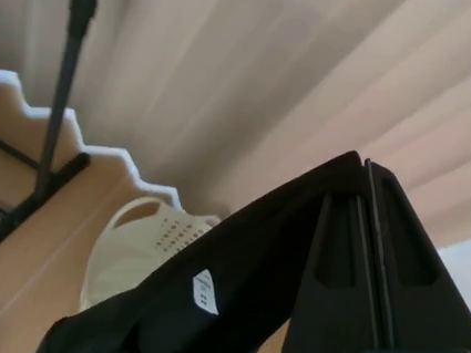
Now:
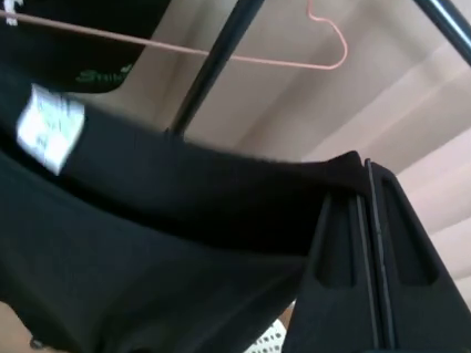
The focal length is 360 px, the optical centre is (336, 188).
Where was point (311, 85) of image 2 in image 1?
out of view
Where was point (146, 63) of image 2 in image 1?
out of view
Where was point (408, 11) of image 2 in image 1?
out of view
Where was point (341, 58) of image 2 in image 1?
out of view
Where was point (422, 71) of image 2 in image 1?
out of view
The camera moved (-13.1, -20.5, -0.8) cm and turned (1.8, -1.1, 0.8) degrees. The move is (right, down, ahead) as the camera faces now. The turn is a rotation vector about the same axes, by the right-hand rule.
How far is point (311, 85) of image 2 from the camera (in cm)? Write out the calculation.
In image 1: out of view, so can't triangulate
Estimated depth ~ 68.4 cm
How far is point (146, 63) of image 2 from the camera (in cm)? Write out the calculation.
In image 1: out of view, so can't triangulate
Estimated depth ~ 76.4 cm
